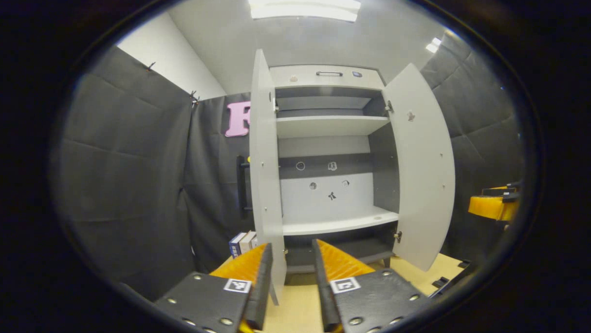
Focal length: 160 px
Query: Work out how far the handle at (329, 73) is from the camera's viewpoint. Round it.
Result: around 0.57 metres
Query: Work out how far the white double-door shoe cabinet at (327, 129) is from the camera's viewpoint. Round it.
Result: around 0.72 metres
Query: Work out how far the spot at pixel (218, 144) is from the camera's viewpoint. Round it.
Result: around 1.05 metres
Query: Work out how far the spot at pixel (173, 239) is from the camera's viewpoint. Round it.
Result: around 0.73 metres
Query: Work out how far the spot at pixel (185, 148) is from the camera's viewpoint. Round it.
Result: around 1.01 metres
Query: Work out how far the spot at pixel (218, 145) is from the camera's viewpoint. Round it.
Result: around 1.06 metres
